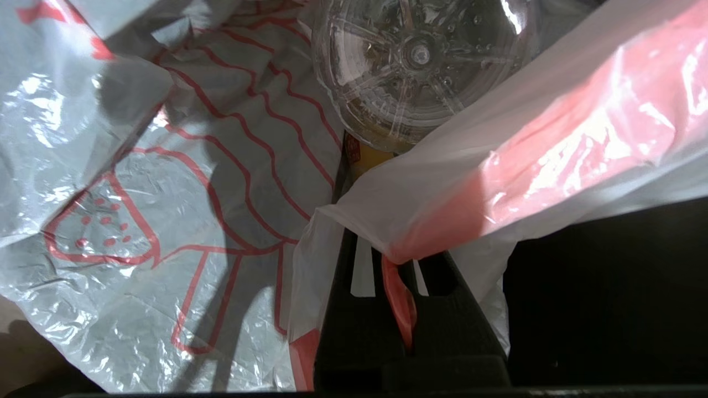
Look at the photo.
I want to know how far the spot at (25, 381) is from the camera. Approximately 496 mm.
